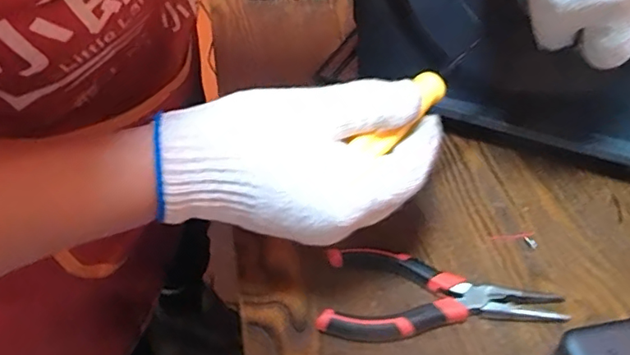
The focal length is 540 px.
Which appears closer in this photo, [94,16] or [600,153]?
[94,16]

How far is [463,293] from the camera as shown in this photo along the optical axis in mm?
351

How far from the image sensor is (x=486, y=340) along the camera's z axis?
0.339 metres

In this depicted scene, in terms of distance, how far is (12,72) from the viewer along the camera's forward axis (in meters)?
0.288

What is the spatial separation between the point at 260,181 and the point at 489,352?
186mm

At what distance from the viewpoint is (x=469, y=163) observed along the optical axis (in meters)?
0.450

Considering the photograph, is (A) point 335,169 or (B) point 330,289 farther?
(B) point 330,289

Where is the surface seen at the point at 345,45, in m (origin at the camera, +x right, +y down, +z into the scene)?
(0.028, -0.122, 0.497)

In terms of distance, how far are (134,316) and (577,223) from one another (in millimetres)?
439

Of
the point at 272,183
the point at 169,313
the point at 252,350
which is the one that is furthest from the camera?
the point at 169,313

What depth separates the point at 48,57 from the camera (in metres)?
0.290

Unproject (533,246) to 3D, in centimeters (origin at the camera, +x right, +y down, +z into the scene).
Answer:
(15.5, 4.9, 38.0)

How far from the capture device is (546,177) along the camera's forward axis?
43.3 centimetres

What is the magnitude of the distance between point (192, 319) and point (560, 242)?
78.2 cm

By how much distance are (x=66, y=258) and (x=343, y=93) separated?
10.19 inches

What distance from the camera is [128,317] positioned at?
56.5 centimetres

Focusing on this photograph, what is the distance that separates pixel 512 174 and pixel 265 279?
0.711 ft

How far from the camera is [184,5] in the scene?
0.374m

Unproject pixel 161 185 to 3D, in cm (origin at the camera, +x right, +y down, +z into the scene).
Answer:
(-7.4, 0.4, 26.1)

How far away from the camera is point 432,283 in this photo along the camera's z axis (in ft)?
1.171

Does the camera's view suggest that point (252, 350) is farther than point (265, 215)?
Yes

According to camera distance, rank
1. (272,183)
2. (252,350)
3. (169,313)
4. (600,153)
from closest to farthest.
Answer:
1. (272,183)
2. (252,350)
3. (600,153)
4. (169,313)

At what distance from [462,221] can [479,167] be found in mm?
61
